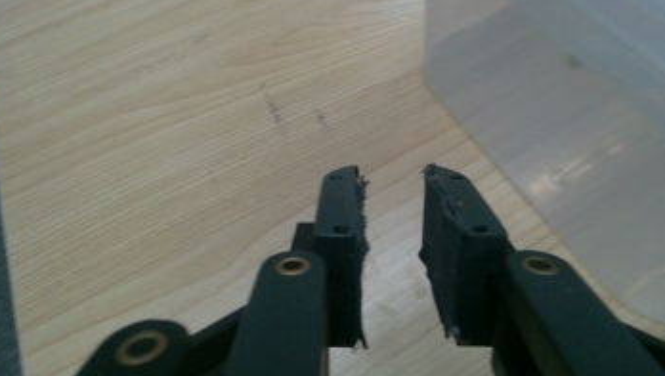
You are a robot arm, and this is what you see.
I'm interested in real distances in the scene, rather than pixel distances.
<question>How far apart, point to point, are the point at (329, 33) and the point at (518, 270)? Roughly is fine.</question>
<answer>The distance is about 208 mm.</answer>
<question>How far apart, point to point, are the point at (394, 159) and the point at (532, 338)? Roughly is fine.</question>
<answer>The distance is about 148 mm.</answer>
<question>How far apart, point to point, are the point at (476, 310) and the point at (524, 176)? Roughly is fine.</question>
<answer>The distance is about 123 mm.</answer>
